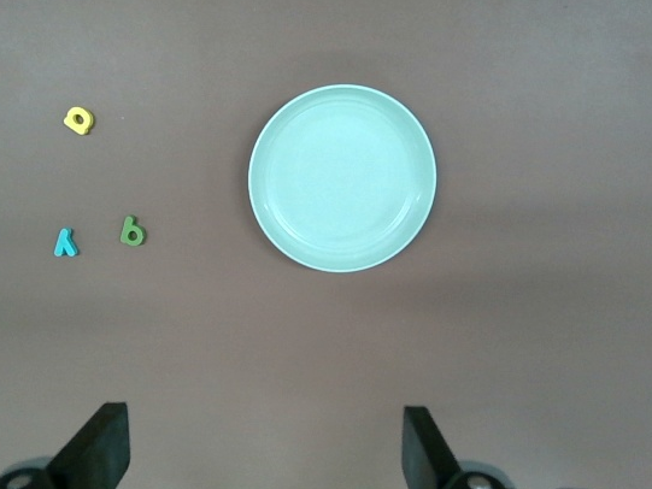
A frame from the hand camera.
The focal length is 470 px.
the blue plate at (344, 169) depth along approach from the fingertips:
36.0 cm.
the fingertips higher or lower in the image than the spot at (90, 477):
Higher.
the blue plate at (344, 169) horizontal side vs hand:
Right.
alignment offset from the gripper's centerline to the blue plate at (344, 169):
Right by 6.1 cm; up by 10.3 cm.
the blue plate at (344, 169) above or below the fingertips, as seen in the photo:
Above.
